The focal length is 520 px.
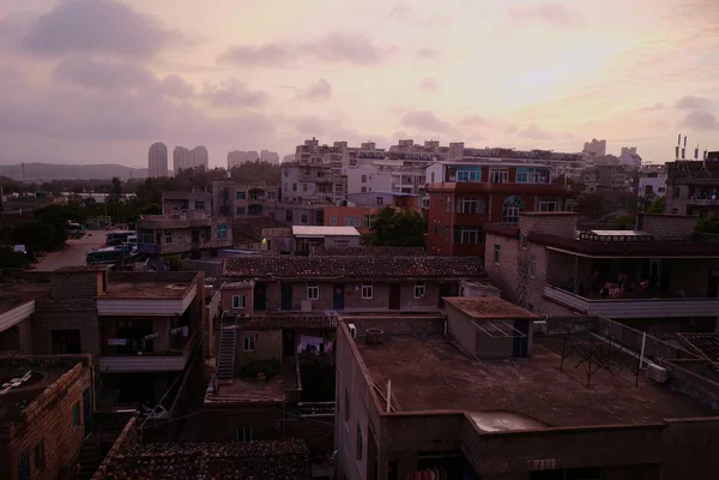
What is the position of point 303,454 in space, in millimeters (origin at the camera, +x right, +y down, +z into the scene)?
(-1453, 5579, 13531)

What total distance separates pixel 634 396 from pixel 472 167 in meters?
25.0

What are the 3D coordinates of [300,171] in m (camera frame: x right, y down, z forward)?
(-6.82, -7.92, 59.66)

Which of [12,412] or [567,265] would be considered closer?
[12,412]

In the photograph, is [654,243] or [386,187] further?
[386,187]

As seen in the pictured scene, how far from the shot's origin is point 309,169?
60.1 metres

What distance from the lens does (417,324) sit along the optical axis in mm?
14000

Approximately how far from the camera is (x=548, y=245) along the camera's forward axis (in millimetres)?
21484

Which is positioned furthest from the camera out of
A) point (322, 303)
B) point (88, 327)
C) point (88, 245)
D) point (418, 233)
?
point (88, 245)

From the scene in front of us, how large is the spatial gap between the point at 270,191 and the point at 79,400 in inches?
1771

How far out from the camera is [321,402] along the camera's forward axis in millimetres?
18766

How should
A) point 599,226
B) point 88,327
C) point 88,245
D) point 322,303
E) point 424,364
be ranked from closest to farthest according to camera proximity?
point 424,364
point 88,327
point 322,303
point 599,226
point 88,245

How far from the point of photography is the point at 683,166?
154ft

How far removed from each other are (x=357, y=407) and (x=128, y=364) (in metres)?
12.8

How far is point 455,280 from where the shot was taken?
2558cm

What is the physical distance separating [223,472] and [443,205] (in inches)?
934

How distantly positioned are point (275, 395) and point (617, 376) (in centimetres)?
1185

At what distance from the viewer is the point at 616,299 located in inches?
781

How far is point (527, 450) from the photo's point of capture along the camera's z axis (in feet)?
25.8

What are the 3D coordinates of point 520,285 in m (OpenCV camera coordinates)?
(7.42, 2.07, 23.88)

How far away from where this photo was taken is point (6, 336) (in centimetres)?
1816

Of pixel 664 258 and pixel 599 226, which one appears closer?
pixel 664 258

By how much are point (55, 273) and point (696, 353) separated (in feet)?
69.2
